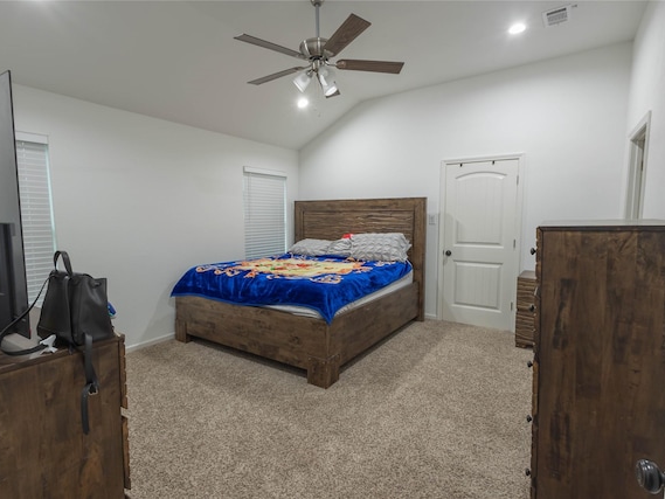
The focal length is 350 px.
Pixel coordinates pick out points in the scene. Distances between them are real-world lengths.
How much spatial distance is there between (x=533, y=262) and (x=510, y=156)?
1191 millimetres

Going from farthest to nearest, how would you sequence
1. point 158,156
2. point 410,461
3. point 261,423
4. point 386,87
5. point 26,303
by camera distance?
1. point 386,87
2. point 158,156
3. point 261,423
4. point 410,461
5. point 26,303

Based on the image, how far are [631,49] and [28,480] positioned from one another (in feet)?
16.1

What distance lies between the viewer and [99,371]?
1.15m

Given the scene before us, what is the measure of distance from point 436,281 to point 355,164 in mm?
1925

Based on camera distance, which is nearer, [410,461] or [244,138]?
[410,461]

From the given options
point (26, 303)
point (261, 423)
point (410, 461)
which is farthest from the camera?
point (261, 423)

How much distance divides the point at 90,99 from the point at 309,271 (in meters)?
2.47

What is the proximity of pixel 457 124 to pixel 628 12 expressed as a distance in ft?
5.44

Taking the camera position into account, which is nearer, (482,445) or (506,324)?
(482,445)

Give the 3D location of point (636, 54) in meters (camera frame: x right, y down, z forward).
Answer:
(2.60, -1.67, 2.95)

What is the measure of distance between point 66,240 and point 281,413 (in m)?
2.34

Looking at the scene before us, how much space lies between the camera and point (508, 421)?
2.23 m

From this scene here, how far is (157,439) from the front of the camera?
2.07m

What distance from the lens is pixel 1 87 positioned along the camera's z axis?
107 cm

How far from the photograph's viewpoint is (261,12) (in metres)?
2.61

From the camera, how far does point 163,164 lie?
365cm

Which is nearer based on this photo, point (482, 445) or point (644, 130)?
point (482, 445)

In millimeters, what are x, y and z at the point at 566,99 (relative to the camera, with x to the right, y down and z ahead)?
(2362, -1511, 3487)

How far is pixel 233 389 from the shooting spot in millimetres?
2662

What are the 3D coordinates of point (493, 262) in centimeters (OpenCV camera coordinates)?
(186, 15, 399)

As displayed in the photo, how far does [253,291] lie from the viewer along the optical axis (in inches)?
121

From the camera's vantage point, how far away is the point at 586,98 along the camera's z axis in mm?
3396
